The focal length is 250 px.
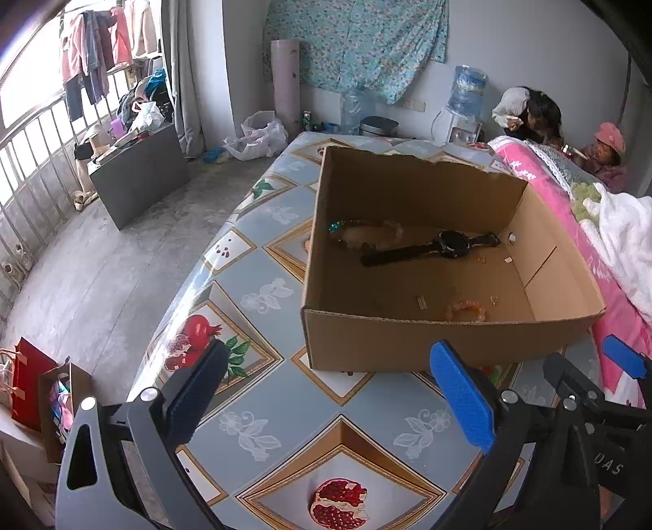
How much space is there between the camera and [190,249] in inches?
37.43

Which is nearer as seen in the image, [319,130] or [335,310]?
[335,310]

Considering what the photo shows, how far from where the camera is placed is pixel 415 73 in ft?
4.147

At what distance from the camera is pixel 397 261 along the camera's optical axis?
29.8 centimetres

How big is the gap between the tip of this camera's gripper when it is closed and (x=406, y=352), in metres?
0.073

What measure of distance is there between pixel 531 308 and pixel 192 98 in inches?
75.02

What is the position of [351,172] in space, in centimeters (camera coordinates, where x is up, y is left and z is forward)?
(12.3, -3.1, 28.2)

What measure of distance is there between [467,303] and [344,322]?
191 mm

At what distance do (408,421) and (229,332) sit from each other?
0.195 metres

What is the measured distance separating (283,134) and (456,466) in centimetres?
168.4

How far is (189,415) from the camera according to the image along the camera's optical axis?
0.220 ft

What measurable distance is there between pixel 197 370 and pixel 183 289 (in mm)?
244

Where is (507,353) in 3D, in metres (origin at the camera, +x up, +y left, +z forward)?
(-0.072, -0.165, 0.177)

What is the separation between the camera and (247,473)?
0.158 m

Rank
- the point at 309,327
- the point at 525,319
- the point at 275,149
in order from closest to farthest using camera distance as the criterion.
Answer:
the point at 309,327
the point at 525,319
the point at 275,149

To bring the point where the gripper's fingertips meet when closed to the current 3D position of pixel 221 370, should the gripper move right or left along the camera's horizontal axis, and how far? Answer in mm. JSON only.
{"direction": "left", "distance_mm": 45}

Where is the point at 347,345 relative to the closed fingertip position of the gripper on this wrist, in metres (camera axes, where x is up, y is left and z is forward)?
(-0.013, -0.015, 0.034)

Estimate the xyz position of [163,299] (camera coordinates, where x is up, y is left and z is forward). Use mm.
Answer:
(-91, 611, 799)

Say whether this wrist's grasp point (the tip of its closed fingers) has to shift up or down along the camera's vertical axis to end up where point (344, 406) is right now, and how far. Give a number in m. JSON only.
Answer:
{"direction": "down", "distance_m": 0.081}

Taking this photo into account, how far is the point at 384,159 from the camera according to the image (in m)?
0.266

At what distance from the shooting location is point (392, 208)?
1.048 ft

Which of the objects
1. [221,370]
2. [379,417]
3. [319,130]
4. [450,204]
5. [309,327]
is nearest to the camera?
[221,370]

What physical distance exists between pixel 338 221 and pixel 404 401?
0.781 ft

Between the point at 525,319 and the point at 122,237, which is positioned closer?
the point at 525,319

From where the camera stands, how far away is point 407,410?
19.5 cm

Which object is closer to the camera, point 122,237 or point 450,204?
point 450,204

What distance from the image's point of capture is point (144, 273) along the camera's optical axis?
0.868m
